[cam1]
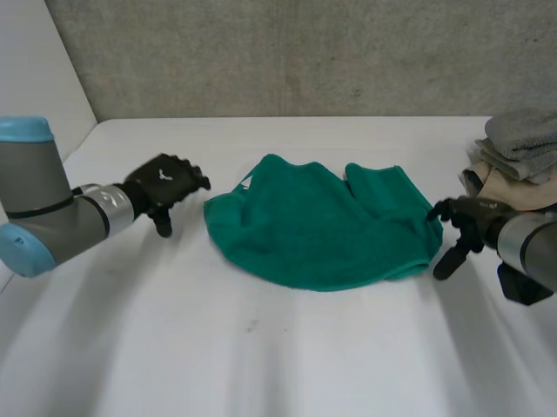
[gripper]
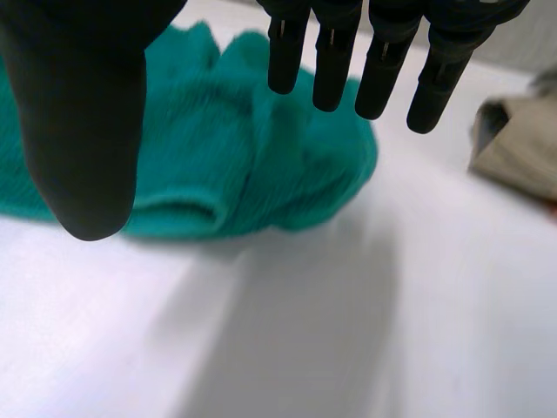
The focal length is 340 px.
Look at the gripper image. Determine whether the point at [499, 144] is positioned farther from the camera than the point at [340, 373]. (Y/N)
Y
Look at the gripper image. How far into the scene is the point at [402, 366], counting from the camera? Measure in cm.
17.1 centimetres
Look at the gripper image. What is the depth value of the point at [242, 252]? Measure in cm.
20.5 centimetres
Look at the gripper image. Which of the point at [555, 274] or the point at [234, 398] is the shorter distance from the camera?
the point at [234, 398]
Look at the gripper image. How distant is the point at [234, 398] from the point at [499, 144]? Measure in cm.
26.5 centimetres
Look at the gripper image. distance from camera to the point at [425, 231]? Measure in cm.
24.2 centimetres
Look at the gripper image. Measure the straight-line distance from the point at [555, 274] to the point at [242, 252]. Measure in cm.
20.7 centimetres
